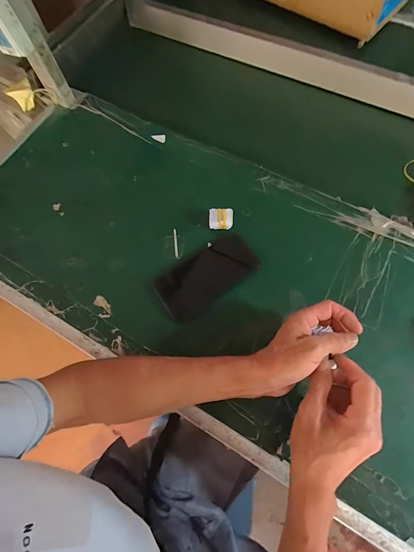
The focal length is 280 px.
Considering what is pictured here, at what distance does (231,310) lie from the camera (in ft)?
1.404

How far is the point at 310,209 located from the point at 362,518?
0.423 metres

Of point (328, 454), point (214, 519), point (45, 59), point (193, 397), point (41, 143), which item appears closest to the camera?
point (328, 454)

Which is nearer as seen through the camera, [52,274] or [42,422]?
[42,422]

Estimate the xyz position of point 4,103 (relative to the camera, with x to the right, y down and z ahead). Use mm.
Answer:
(-423, -359, 592)

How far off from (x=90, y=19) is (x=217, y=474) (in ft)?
2.831

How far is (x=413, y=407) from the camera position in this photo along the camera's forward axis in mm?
372

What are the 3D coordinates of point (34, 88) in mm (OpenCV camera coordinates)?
(-324, -353, 534)

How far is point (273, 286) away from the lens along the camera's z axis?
434mm

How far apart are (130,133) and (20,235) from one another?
273mm

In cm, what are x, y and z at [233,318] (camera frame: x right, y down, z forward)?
(4.0, 6.4, 42.5)

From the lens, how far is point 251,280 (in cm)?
43.7

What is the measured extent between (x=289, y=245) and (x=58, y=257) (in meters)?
0.378

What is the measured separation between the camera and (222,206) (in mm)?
466

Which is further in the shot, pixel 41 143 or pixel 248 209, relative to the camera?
pixel 41 143

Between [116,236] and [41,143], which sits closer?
[116,236]

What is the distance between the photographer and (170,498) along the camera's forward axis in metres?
0.418

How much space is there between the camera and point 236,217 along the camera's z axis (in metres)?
0.473

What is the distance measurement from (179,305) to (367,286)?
0.941 ft

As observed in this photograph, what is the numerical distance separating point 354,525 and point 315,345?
225 mm

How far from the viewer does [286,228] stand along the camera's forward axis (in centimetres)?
46.5

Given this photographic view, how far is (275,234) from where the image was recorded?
0.458 m

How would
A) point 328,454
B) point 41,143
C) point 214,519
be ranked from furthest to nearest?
point 41,143 → point 214,519 → point 328,454
